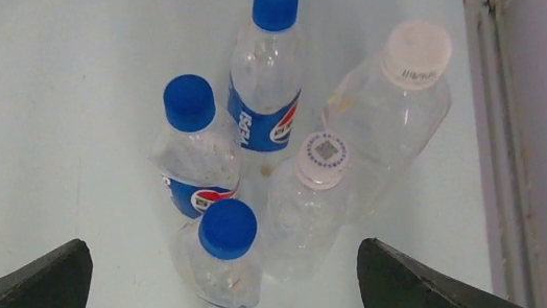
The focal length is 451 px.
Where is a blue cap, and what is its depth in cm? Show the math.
Pixel: (228, 228)
Endpoints: (213, 257), (241, 201)
Size in pixels = sqrt((241 - 213)^2 + (257 - 201)^2) = 63 px
Physical size: about 3.1 cm
Distance = focal length * physical size / size in pixels = 451 * 3.1 / 63 = 22.2 cm
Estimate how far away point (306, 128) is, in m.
0.519
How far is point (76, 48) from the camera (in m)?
0.559
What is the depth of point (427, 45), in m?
0.274
